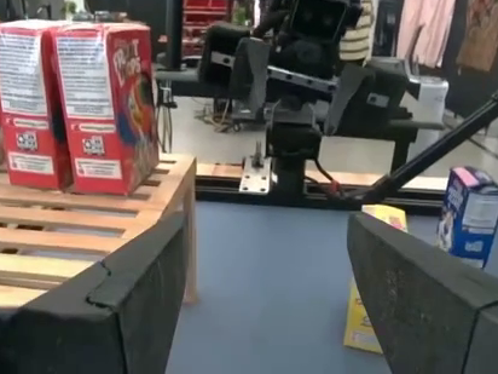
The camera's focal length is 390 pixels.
If the camera pans right, will the red box near [103, 49] drift toward the middle of the frame?
Answer:
No
If the red box near [103, 49] must end up exactly halfway across the photo, which way does it travel, left or right?
Answer:
Right
